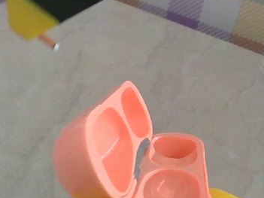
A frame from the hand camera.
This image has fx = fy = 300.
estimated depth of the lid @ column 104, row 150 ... 7 cm
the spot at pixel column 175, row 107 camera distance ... 45 cm
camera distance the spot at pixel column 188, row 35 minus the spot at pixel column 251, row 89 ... 13 cm
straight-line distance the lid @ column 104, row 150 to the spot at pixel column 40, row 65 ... 46 cm
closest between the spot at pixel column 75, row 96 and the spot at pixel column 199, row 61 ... the spot at pixel column 75, row 96
